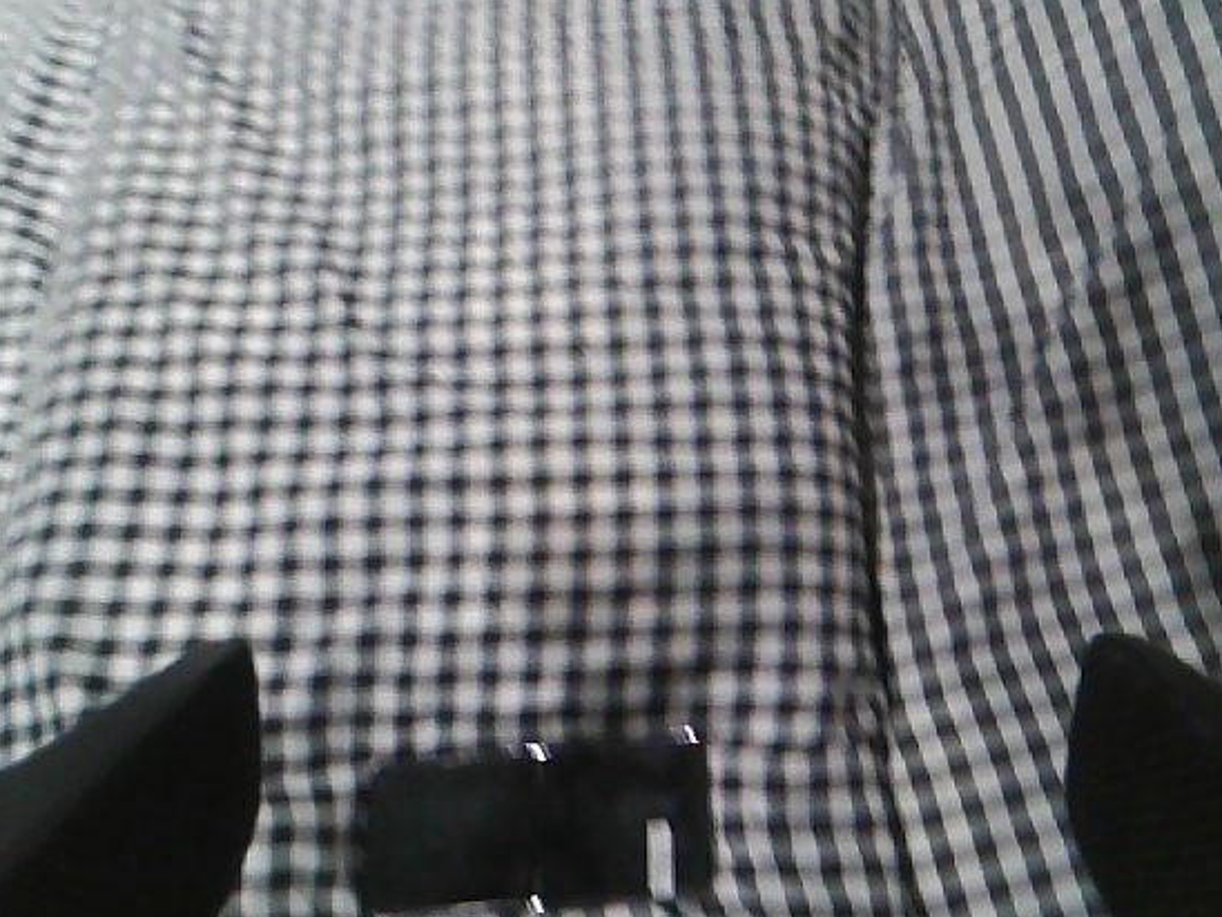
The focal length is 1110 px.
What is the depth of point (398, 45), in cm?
75.0
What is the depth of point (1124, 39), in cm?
68.2
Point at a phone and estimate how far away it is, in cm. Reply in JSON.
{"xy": [536, 826], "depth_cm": 51.5}
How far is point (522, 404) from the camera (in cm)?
57.2
